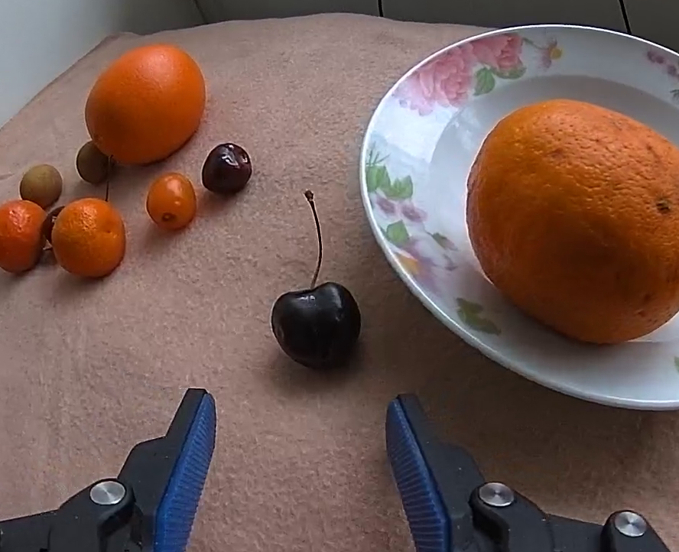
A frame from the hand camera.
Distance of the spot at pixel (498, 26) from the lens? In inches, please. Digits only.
15.0

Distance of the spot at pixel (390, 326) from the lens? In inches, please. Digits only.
6.1

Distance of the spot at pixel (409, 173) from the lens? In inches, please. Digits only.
6.5

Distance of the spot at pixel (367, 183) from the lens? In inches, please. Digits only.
6.0

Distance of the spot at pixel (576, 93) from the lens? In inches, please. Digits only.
7.2

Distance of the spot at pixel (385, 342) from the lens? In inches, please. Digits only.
6.0

